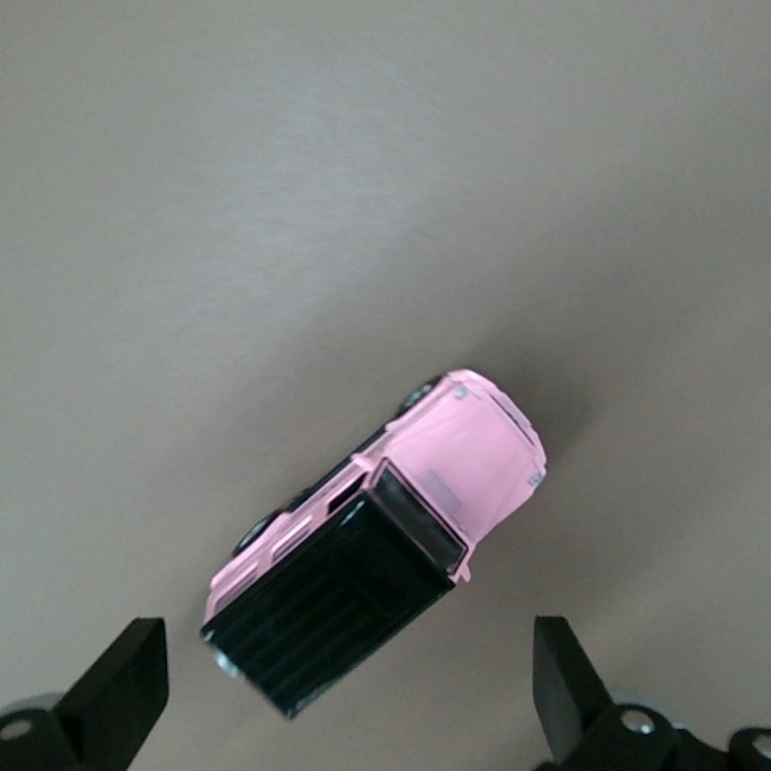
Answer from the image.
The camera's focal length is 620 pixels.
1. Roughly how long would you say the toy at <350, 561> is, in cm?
12.7
